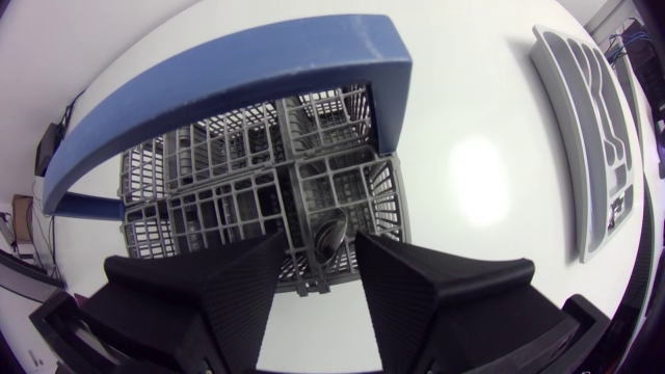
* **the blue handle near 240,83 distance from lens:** 41 mm
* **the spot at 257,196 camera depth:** 134 mm
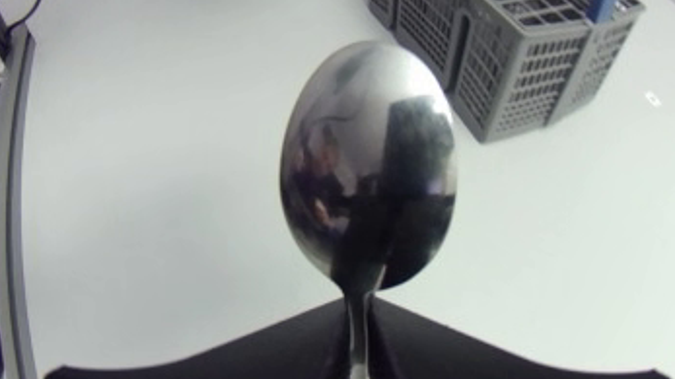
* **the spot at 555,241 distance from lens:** 294 mm
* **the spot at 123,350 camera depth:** 260 mm
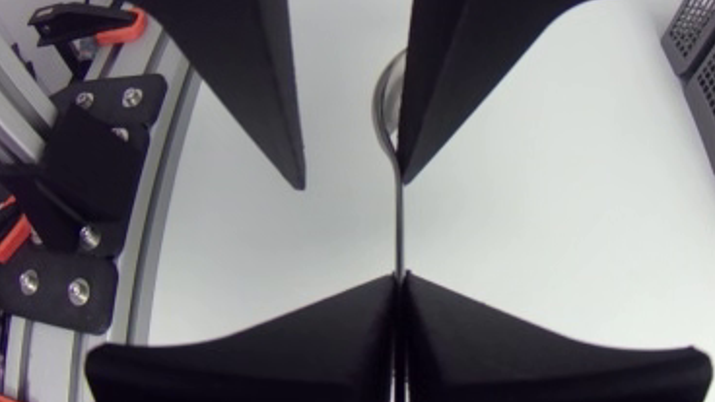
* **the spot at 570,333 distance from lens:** 215 mm
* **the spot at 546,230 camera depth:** 243 mm
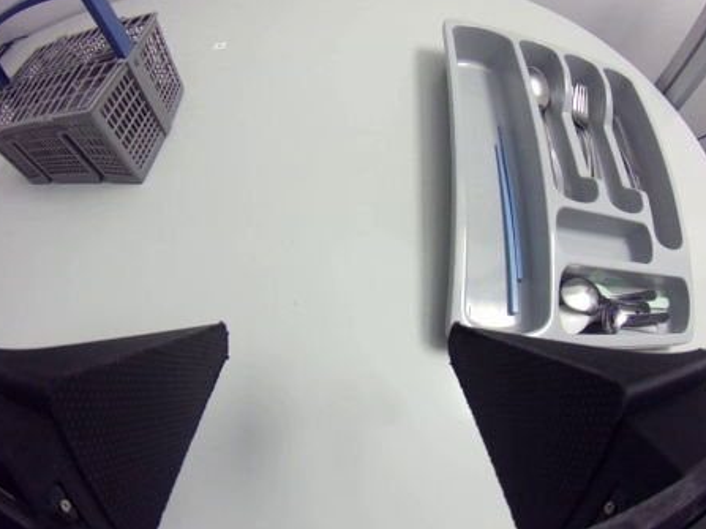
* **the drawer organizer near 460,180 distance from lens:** 273 mm
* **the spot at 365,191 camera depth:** 320 mm
